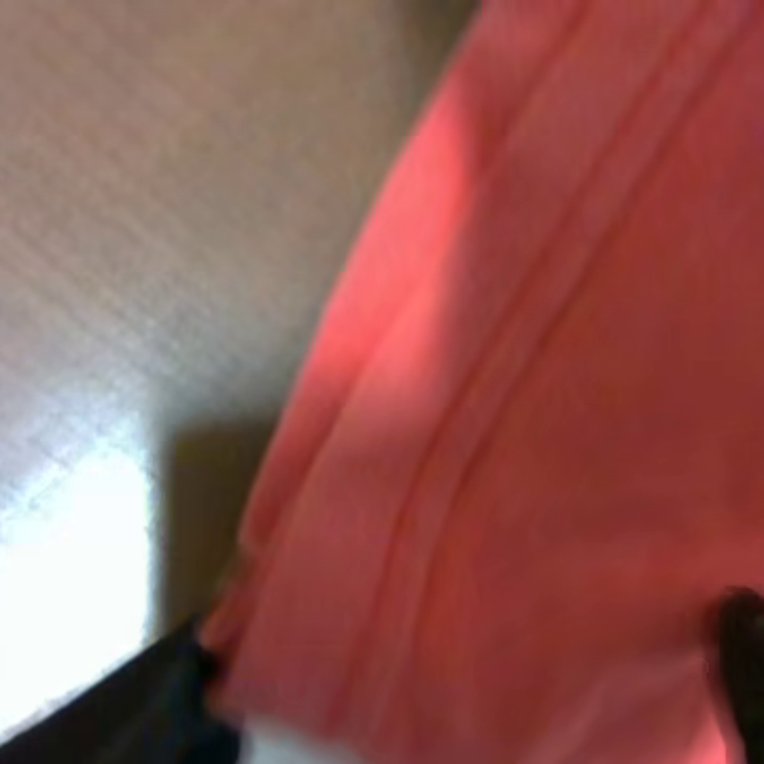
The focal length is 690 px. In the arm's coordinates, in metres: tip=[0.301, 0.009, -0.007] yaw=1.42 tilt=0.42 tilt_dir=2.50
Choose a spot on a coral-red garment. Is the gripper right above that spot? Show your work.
Coral-red garment: pixel (739, 346)
Where the gripper would land: (476, 617)
Error right in the image ≈ 0.039 m
Error up in the image ≈ 0.038 m
Image right, in the arm's axes = (cos(yaw), sin(yaw)) = (cos(1.42), sin(1.42)) = (0.150, 0.989)
Image up, in the arm's axes = (-sin(yaw), cos(yaw)) = (-0.989, 0.150)
Move = error right · image right + error up · image up = 0.039 · (0.150, 0.989) + 0.038 · (-0.989, 0.150) = (-0.032, 0.044) m
Target = tip + move = (0.301, 0.009) + (-0.032, 0.044) = (0.269, 0.053) m
Length of the move = √((-0.032)² + 0.044²) = 0.054 m
Lined up (within 0.02 m)? 0.054 ≥ 0.02, so no
